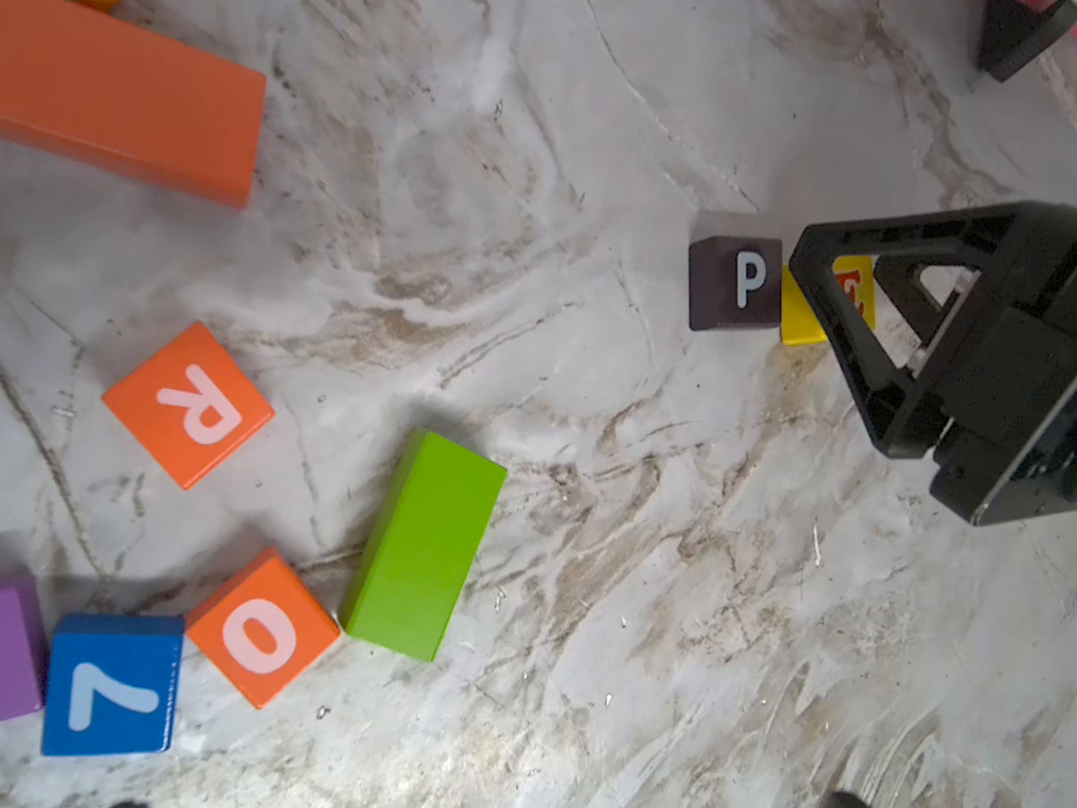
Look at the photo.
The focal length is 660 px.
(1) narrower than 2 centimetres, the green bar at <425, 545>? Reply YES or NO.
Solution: NO
